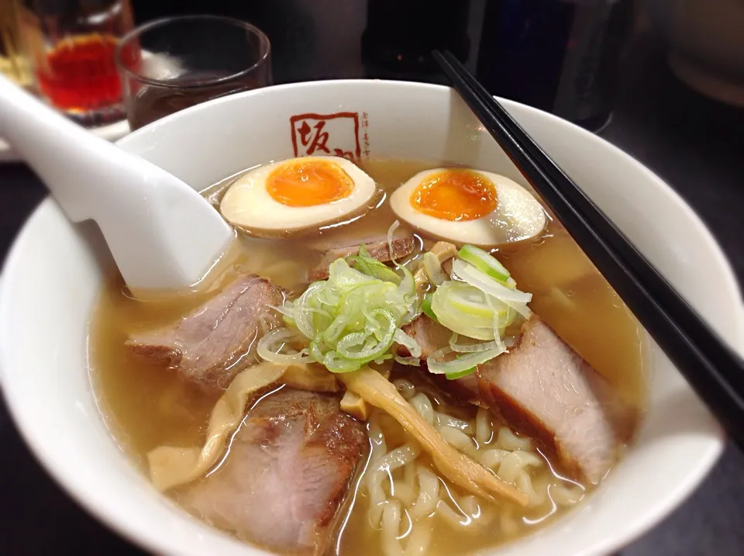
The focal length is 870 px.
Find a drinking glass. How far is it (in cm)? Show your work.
Position in the image: (189, 63)
Edges: (122, 81), (270, 45)
Size in the image = √((270 − 122)² + (81 − 45)²) = 152 px
True size ≈ 6.4 cm
Distance = focal length × true size ÷ size in the image = 870 × 6.4 ÷ 152 = 36.6 cm
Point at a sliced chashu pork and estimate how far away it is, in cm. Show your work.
Position in the image: (545, 396)
Edges: (412, 322), (626, 440)
Size in the image = √((626 − 412)² + (440 − 322)²) = 244 px
True size ≈ 7.1 cm
Distance = focal length × true size ÷ size in the image = 870 × 7.1 ÷ 244 = 25.3 cm
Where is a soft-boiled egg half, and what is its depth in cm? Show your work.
Position in the image: (297, 195)
Edges: (219, 208), (374, 183)
Size in the image = √((374 − 219)² + (208 − 183)²) = 157 px
True size ≈ 5.8 cm
Distance = focal length × true size ÷ size in the image = 870 × 5.8 ÷ 157 = 32.1 cm
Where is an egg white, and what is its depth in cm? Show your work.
Position in the image: (478, 230)
Edges: (391, 207), (546, 219)
Size in the image = √((546 − 391)² + (219 − 207)²) = 155 px
True size ≈ 5.6 cm
Distance = focal length × true size ÷ size in the image = 870 × 5.6 ÷ 155 = 31.4 cm
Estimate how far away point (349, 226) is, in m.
0.321
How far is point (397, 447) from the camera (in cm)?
25.5
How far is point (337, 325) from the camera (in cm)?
25.6
